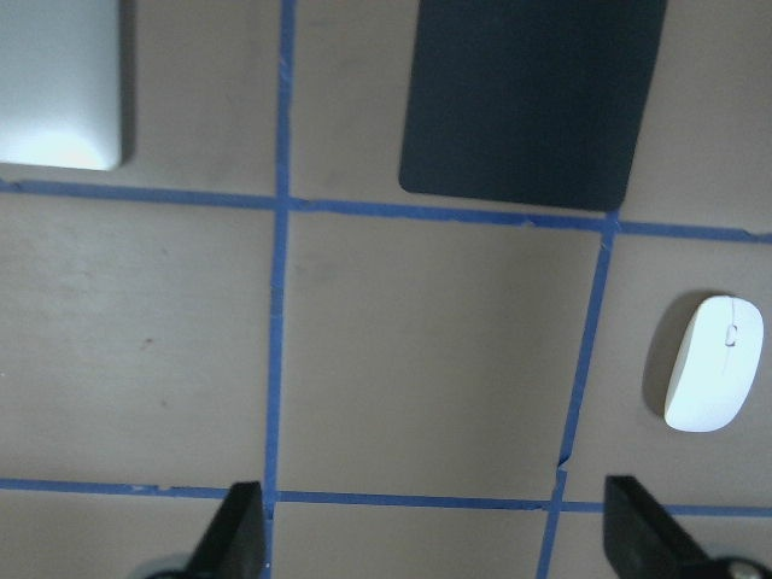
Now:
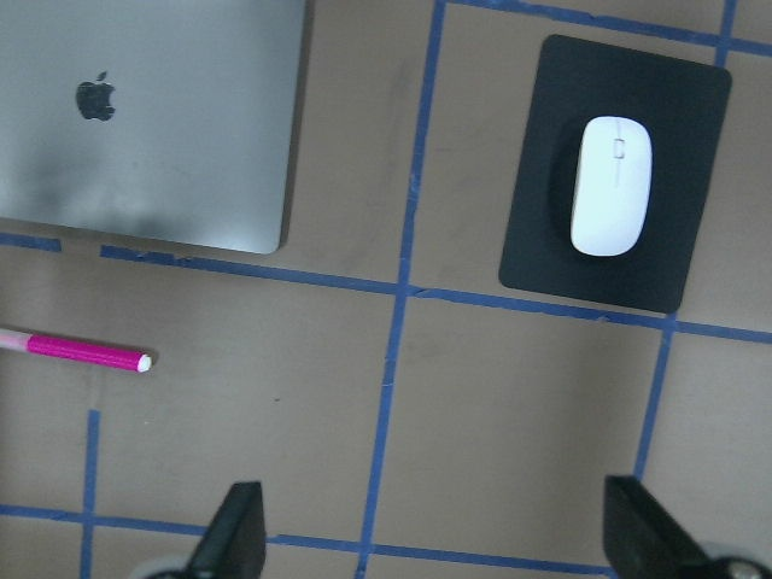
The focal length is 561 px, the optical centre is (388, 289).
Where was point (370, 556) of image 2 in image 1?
[277, 504]
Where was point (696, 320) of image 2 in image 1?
[642, 218]
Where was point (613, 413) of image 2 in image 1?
[545, 333]
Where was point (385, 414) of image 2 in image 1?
[278, 350]
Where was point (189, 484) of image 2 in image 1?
[65, 440]
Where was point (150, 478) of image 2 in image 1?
[19, 436]
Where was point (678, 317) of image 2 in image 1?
[620, 217]
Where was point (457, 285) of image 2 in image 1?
[349, 193]
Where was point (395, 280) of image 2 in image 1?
[272, 192]
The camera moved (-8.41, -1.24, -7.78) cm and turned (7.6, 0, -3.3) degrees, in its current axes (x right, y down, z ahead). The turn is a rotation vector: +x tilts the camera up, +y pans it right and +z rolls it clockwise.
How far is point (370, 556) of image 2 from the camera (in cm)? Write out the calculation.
Same point in image 1: (277, 504)
Lens distortion: small
Without the rotation = (277, 504) rotated by (-7.6, 0, 3.3) degrees = (255, 587)
Disparity in x = 255 - 370 = -115 px
Pixels from centre = 255 - 388 = -133 px
Depth = (focal length × move right - pixels from centre × move ahead) / disparity = (561 × (-8.41) - (-133) × (-7.78)) / (-115) = (-4718.01 - 1034.74) / (-115) = -5752.75 / (-115) = 50.0 cm
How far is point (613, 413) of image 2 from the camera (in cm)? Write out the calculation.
Same point in image 1: (545, 333)
Lens distortion: small
Without the rotation = (545, 333) rotated by (-7.6, 0, 3.3) degrees = (543, 418)
Disparity in x = 543 - 613 = -70 px
Pixels from centre = 543 - 388 = 155 px
Depth = (focal length × move right - pixels from centre × move ahead) / disparity = (561 × (-8.41) - 155 × (-7.78)) / (-70) = (-4718.01 - (-1205.9)) / (-70) = -3512.11 / (-70) = 50.2 cm
